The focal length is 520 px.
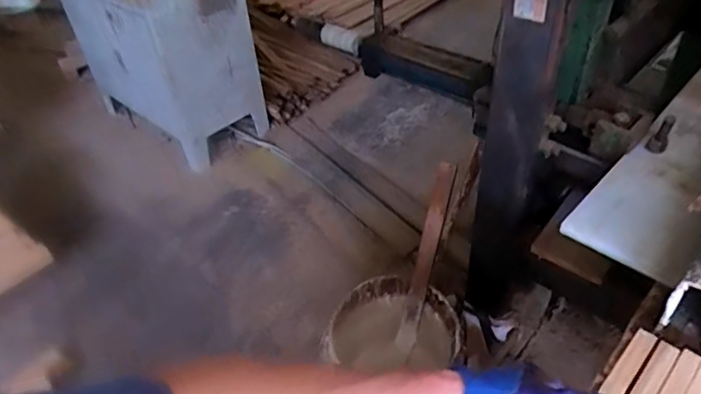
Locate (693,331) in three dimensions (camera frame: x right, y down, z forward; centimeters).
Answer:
(38.4, 15.1, 58.5)

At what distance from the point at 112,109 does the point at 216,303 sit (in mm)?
1246

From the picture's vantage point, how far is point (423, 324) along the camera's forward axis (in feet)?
3.879

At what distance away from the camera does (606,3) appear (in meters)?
0.863

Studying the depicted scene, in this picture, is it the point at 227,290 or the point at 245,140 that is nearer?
the point at 227,290

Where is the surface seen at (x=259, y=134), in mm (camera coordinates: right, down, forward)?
(-408, -279, 2342)

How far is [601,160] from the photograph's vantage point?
0.876 meters

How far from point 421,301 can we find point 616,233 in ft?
1.748

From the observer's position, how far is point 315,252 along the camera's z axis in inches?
74.64

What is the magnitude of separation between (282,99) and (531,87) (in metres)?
1.624

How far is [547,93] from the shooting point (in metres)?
0.840

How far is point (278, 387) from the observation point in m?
0.382

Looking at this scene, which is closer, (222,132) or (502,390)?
(502,390)

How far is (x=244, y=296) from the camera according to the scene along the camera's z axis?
182.0 cm

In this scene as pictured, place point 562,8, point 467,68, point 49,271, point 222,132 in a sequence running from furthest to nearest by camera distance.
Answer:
point 222,132
point 49,271
point 467,68
point 562,8

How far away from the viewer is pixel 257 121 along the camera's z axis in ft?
7.487

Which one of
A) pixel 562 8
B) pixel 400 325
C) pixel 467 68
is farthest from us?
pixel 400 325

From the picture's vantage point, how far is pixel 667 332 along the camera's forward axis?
1.928ft

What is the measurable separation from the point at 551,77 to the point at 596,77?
21.9 centimetres

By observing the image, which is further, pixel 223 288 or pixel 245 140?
pixel 245 140

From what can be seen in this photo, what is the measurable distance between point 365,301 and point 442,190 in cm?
31.6

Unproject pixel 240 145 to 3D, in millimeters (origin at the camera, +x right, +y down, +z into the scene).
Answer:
(-495, -233, 2347)

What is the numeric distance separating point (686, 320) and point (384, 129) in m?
1.854
